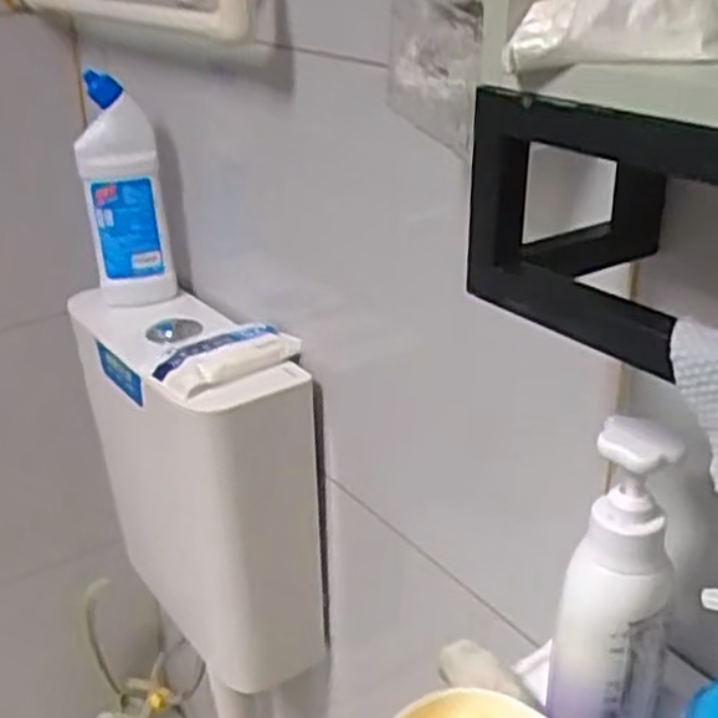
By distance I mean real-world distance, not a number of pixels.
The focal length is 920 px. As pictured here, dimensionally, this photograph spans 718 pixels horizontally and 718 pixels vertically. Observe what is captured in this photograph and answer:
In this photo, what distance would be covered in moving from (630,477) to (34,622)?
124.4 centimetres

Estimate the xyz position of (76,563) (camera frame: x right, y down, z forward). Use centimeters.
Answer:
(-44.4, 32.1, 143.7)

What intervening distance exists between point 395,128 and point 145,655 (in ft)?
3.966

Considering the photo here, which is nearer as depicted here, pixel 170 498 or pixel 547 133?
pixel 547 133

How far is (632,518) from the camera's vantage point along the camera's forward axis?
0.476 meters

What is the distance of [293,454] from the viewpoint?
887 mm

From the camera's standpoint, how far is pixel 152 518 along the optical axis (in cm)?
103.7

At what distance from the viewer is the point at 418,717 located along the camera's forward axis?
21.09 inches

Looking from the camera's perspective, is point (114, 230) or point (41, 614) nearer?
point (114, 230)

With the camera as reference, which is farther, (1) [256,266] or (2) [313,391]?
(1) [256,266]

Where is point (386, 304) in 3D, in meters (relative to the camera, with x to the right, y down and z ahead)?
(0.028, -0.055, 0.942)

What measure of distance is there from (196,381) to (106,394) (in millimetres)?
224

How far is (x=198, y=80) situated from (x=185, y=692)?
857 mm

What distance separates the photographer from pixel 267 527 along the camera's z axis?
36.26 inches

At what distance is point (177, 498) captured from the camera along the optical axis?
98.1 centimetres

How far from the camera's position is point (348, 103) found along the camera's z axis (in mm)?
733

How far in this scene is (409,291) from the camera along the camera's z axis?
907mm

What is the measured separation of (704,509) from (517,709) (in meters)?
0.163

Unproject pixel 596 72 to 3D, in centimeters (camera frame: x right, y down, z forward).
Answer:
(9.4, -11.4, 36.9)

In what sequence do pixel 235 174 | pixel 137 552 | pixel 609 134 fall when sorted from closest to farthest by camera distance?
1. pixel 609 134
2. pixel 235 174
3. pixel 137 552

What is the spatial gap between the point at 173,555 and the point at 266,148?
458mm

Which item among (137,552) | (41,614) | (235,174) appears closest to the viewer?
(235,174)

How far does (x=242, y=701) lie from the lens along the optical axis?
1230mm
